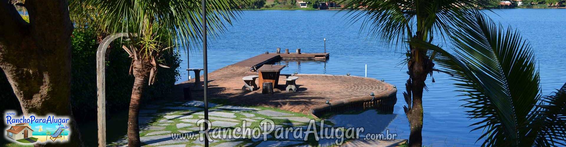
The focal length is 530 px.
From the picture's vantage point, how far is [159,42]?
845 centimetres

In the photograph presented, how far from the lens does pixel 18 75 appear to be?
5012 millimetres

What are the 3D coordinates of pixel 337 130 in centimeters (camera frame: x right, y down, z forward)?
(105, 111, 1033)

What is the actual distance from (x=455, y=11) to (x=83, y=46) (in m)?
6.79

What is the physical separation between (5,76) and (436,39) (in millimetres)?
39606

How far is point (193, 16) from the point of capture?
8.52 meters

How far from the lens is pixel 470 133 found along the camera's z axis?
44.3 feet

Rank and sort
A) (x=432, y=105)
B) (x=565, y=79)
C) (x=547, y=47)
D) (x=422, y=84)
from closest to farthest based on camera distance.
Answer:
(x=422, y=84), (x=432, y=105), (x=565, y=79), (x=547, y=47)

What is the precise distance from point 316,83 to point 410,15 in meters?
9.58

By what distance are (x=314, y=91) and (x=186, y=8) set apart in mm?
7525

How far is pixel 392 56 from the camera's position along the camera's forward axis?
3591 cm

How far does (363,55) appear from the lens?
3738 cm

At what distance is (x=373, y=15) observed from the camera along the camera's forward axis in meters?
7.79

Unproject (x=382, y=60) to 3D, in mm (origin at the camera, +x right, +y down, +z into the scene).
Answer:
(6161, -815, 33125)

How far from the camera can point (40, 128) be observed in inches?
226

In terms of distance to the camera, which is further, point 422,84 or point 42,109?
point 422,84

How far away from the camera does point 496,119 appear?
5629 millimetres

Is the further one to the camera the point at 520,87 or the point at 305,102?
the point at 305,102

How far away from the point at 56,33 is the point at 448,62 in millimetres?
4035

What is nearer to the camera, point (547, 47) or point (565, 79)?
point (565, 79)

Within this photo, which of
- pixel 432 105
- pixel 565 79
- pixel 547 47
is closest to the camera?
pixel 432 105

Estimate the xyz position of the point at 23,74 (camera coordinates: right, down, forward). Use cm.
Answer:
(-245, 1, 504)

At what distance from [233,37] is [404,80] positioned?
36.8 meters
